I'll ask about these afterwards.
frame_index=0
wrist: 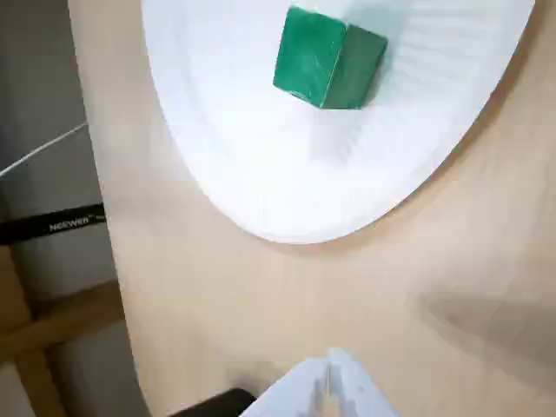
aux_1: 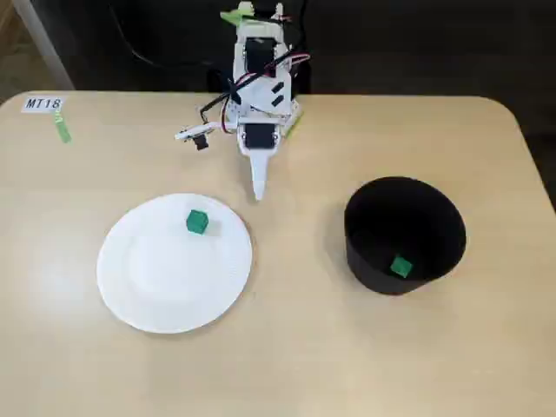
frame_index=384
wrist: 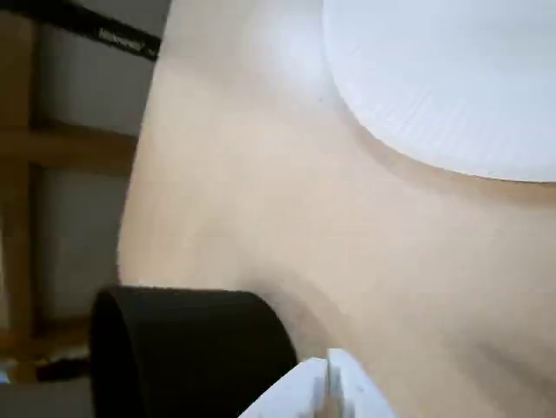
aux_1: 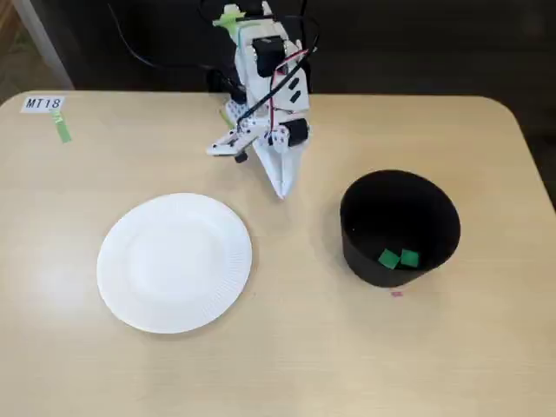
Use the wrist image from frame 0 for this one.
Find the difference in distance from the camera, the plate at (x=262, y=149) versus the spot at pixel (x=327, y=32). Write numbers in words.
six centimetres
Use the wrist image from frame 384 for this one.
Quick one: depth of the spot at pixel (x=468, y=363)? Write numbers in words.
eleven centimetres
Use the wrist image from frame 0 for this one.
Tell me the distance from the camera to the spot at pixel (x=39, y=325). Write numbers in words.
sixty-three centimetres
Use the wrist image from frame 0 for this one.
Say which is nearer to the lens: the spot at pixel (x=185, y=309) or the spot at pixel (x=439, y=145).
the spot at pixel (x=439, y=145)
